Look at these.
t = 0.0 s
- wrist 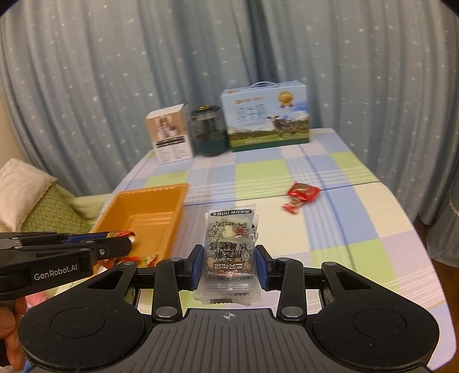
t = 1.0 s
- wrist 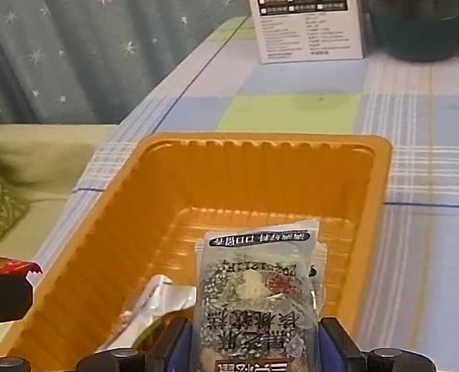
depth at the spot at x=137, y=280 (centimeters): 41
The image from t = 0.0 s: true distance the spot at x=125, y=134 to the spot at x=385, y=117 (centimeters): 130
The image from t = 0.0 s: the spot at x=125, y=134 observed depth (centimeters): 95
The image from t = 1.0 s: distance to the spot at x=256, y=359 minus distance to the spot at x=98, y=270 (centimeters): -25
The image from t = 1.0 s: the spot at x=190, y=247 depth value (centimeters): 43
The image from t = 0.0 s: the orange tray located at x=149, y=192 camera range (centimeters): 51
